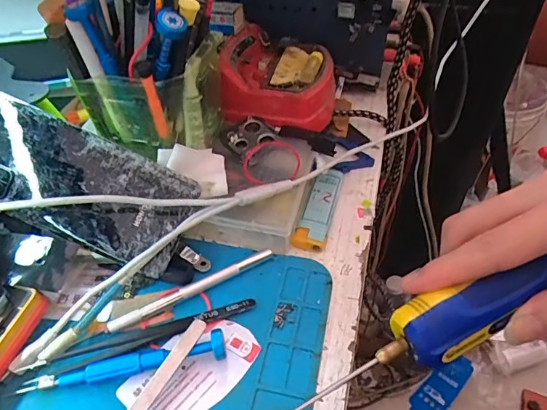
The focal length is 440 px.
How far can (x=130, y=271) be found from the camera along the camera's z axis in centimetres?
27.2

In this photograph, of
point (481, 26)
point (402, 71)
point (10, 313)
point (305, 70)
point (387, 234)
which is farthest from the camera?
point (387, 234)

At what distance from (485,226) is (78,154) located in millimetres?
252

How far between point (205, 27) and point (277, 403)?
23.6 cm

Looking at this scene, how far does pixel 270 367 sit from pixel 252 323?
0.030 m

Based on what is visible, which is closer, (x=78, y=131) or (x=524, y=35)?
(x=78, y=131)

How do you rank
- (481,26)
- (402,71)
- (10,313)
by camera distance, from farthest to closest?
(481,26) → (402,71) → (10,313)

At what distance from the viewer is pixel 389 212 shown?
0.643 m

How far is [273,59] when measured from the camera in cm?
37.8

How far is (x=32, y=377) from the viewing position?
0.245 metres

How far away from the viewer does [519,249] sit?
219mm

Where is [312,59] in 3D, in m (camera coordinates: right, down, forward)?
(0.033, -0.122, 0.369)

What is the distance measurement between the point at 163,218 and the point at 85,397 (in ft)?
0.370

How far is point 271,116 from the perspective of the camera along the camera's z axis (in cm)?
35.8

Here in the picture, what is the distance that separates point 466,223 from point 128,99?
8.67 inches

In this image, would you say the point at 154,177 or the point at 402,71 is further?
the point at 402,71

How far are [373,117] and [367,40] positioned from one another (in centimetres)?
6.9

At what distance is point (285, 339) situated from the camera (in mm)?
264

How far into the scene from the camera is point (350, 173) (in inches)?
14.26

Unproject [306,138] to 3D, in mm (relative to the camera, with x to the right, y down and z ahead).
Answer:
(27, -53, 351)

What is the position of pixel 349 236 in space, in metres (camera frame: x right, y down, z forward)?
(0.056, 0.023, 0.322)

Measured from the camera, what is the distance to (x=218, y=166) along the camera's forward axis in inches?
12.84

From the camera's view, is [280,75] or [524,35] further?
[524,35]
